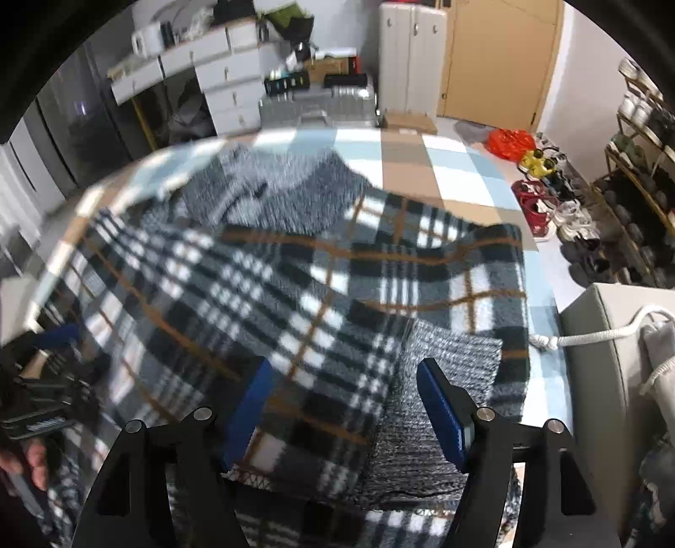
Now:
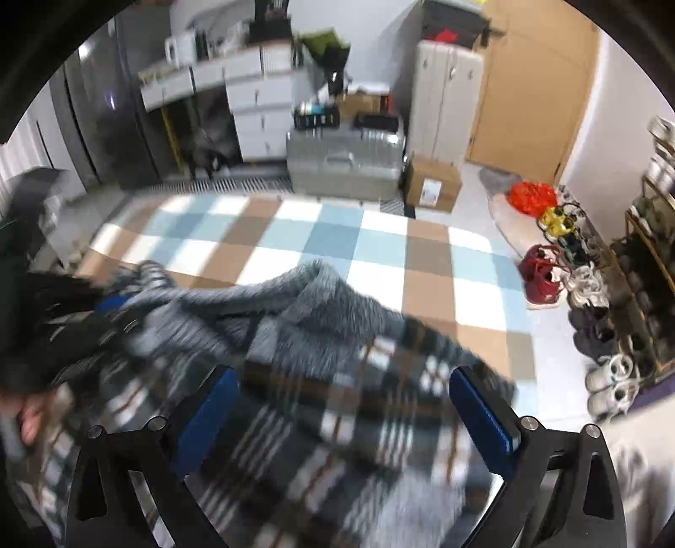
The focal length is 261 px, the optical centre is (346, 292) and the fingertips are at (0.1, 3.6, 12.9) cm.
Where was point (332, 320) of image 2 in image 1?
[314, 183]
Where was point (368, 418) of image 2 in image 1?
[363, 270]
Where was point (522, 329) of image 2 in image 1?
[509, 207]
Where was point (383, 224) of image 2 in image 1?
[357, 136]
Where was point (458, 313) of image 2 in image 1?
[442, 191]
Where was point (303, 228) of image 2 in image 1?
[279, 147]
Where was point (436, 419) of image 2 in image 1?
[442, 271]
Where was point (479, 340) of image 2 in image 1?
[467, 210]
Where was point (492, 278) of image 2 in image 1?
[473, 169]
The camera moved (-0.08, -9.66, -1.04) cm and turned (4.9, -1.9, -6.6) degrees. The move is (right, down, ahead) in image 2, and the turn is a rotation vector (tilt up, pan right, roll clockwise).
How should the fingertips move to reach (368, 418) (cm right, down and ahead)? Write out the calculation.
In image 1: (363, 270)
Lens distortion: too large to triangulate
Depth ≈ 18.9 cm
Right of the camera ≈ 1.8 cm
Down from the camera ≈ 10.0 cm
From the fingertips = (right, down, depth) - fingertips = (1.8, 10.0, 18.9) - (0.1, 3.6, 12.9) = (1.7, 6.4, 6.0) cm
If I closed now, would that point be between the fingertips? no
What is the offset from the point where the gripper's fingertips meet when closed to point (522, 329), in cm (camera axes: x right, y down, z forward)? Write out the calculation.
In image 1: (509, 207)
Lens distortion: too large to triangulate
Depth ≈ 25.4 cm
Right of the camera ≈ 20.7 cm
Down from the camera ≈ 4.3 cm
From the fingertips = (right, down, depth) - fingertips = (20.7, 4.3, 25.4) - (0.1, 3.6, 12.9) = (20.6, 0.7, 12.5) cm
If I closed now, would that point be between the fingertips? no
